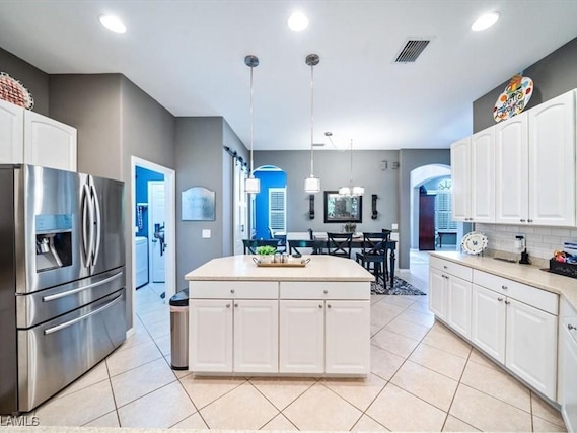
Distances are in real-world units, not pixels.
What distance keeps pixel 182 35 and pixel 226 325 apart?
2.39 meters

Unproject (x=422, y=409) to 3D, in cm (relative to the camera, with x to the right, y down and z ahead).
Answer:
(95, 137, 184)

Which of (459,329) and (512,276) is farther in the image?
(459,329)

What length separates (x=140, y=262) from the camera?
15.8 ft

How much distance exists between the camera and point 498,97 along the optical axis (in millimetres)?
2951

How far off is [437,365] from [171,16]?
3627 mm

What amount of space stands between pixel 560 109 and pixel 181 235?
4358 millimetres

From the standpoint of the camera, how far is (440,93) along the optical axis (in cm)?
321

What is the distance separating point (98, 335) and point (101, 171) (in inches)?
62.6

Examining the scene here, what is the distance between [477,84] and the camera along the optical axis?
9.76 ft

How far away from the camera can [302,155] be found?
20.4 ft

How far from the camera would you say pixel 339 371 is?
6.76 ft

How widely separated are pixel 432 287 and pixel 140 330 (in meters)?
3.54

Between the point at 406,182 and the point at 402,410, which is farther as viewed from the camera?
the point at 406,182

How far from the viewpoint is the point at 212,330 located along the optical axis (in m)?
2.10

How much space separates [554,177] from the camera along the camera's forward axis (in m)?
2.12

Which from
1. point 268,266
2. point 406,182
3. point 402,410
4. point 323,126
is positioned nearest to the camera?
point 402,410

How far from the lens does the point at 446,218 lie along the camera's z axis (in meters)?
9.71

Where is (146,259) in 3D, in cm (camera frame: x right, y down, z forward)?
(-268, 81, 501)

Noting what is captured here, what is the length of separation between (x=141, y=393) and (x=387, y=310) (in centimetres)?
297

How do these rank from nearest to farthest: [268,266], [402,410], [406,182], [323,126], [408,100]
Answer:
[402,410] < [268,266] < [408,100] < [323,126] < [406,182]

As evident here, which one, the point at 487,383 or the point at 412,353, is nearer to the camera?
the point at 487,383

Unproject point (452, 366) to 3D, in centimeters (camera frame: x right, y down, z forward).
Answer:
(148, 135, 232)
